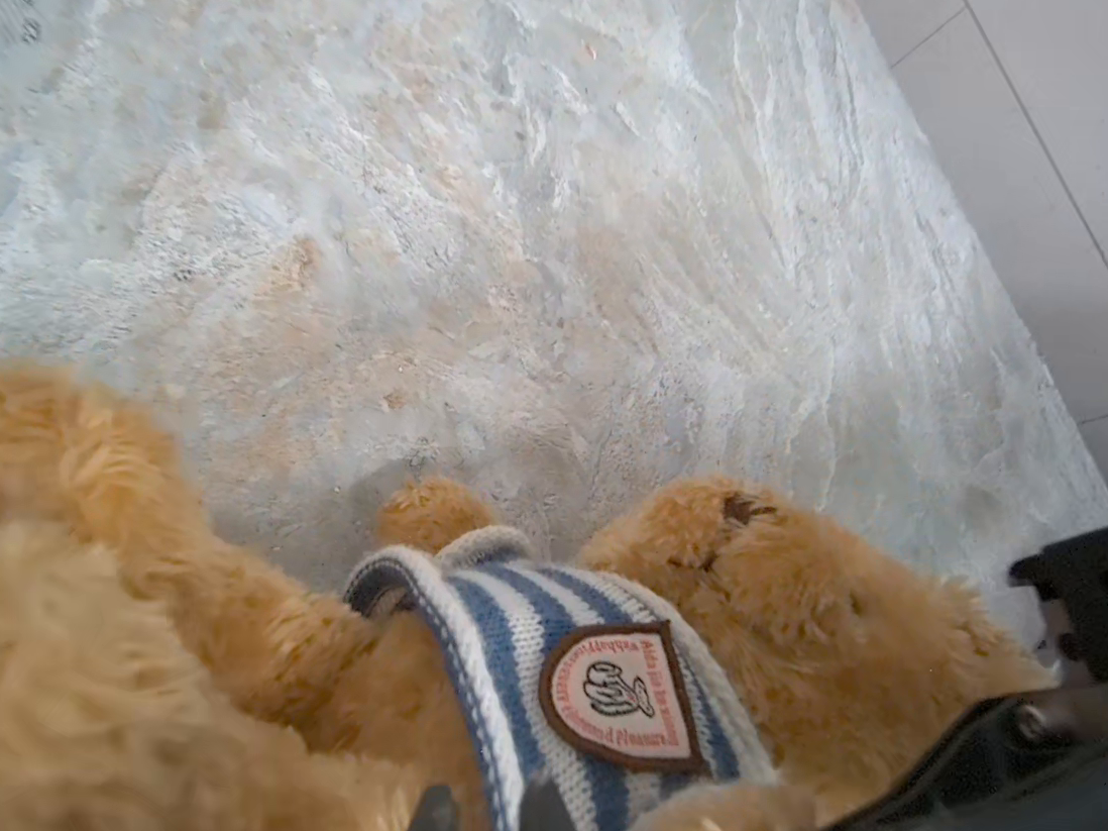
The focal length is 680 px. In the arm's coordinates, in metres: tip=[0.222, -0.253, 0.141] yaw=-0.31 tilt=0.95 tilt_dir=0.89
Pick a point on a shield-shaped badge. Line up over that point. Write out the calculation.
Shield-shaped badge: at (623, 696)
Spot straight below the gripper: (277, 772)
Offset right in the picture ≈ 0.050 m
Offset up in the picture ≈ 0.017 m
Picture right, in the arm's axes = (cos(yaw), sin(yaw)) = (cos(-0.31), sin(-0.31)) = (0.952, -0.305)
Picture up, in the arm's axes = (-sin(yaw), cos(yaw)) = (0.305, 0.952)
Move = offset right × picture right + offset up × picture up = 0.050 × (0.952, -0.305) + 0.017 × (0.305, 0.952) = (0.053, 0.001) m
New position = tip + move = (0.222, -0.253) + (0.053, 0.001) = (0.275, -0.252) m
Length of the move = √(0.053² + 0.001²) = 0.053 m
Lined up before the move (within 0.02 m)? 0.053 ≥ 0.02, so no
